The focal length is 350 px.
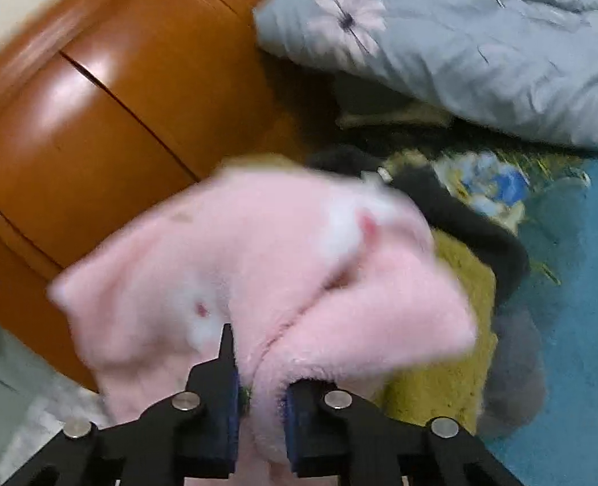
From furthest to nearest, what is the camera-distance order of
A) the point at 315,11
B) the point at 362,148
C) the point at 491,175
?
the point at 362,148
the point at 315,11
the point at 491,175

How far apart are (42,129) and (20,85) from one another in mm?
83

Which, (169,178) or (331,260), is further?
(169,178)

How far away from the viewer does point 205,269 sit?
14.1 centimetres

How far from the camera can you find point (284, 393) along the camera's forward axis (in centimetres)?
8.9

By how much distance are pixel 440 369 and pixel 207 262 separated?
0.129m

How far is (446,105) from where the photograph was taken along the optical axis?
475mm

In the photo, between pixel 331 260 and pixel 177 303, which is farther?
pixel 177 303

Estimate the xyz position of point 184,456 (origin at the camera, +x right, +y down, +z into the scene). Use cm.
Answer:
(-2.3, 4.6, 6.2)

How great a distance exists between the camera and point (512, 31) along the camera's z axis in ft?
1.405

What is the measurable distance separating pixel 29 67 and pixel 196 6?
0.309 metres

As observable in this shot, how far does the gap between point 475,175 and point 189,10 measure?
21.26 inches

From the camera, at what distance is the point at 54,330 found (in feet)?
1.345

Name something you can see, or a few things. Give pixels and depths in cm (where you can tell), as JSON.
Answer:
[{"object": "pink garment", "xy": [257, 274]}, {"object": "light-blue quilt", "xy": [513, 40], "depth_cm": 41.8}]

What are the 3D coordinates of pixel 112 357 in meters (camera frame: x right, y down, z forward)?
(-0.102, 0.065, 0.167)

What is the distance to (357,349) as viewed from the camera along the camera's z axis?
0.093m

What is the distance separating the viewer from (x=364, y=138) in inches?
26.38

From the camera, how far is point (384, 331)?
9.8 centimetres
